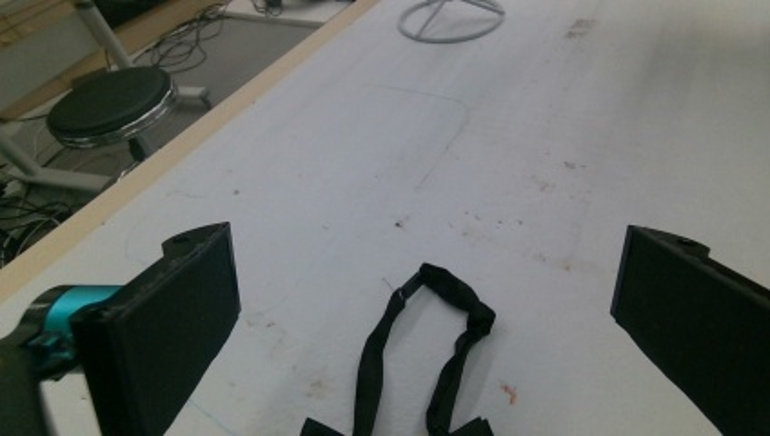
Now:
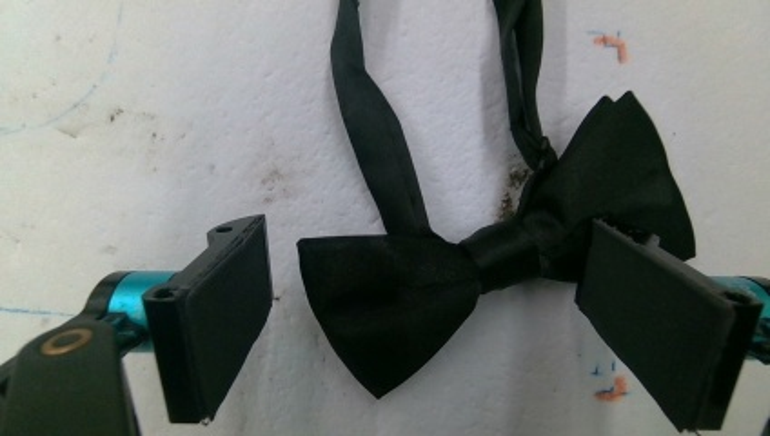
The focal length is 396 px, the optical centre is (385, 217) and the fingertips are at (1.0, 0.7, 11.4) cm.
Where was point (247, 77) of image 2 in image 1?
[332, 332]
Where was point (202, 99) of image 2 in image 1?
[308, 334]
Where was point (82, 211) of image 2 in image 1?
[233, 361]
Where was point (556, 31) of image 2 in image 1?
[481, 372]
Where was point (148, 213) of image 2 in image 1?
[257, 375]
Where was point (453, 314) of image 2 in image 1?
out of view
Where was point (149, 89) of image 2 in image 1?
[290, 320]
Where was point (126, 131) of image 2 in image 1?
[270, 333]
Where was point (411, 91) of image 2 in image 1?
[398, 372]
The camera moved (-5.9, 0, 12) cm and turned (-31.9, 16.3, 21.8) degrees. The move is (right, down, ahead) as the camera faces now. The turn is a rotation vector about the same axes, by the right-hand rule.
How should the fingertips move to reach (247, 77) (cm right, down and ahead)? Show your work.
In image 1: (332, 332)
Lens distortion: small
Corrected for the turn = (332, 332) rotated by (31.9, -16.3, -21.8) degrees = (218, 145)
Disparity in y = 145 - 77 = 68 px
Pixels from centre = 145 - 217 = -72 px
Depth = (focal length * move down - pixels from centre * move ahead) / disparity = (396 * 0 - (-72) * 12) / 68 = (0 - (-864)) / 68 = 864 / 68 = 12.7 cm
Right of the camera = (x - centre x) * depth / focal length = (247 - 385) * 12.7 / 396 = -4.4 cm
Down from the camera = (y - centre y) * depth / focal length = (77 - 217) * 12.7 / 396 = -4.5 cm
From the fingertips = (right, down, depth) - fingertips = (-4.4, -4.5, 12.7) - (1.0, 0.7, 11.4) = (-5.4, -5.2, 1.3) cm
Would the fingertips close on that exact spot? no
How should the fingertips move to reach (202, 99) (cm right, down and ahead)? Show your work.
In image 1: (308, 334)
Lens distortion: small
Corrected for the turn = (308, 334) rotated by (31.9, -16.3, -21.8) degrees = (195, 157)
Disparity in y = 157 - 99 = 58 px
Pixels from centre = 157 - 217 = -60 px
Depth = (focal length * move down - pixels from centre * move ahead) / disparity = (396 * 0 - (-60) * 12) / 58 = (0 - (-720)) / 58 = 720 / 58 = 12.4 cm
Right of the camera = (x - centre x) * depth / focal length = (202 - 385) * 12.4 / 396 = -5.7 cm
Down from the camera = (y - centre y) * depth / focal length = (99 - 217) * 12.4 / 396 = -3.7 cm
From the fingertips = (right, down, depth) - fingertips = (-5.7, -3.7, 12.4) - (1.0, 0.7, 11.4) = (-6.7, -4.4, 1.0) cm
Would the fingertips close on that exact spot? no
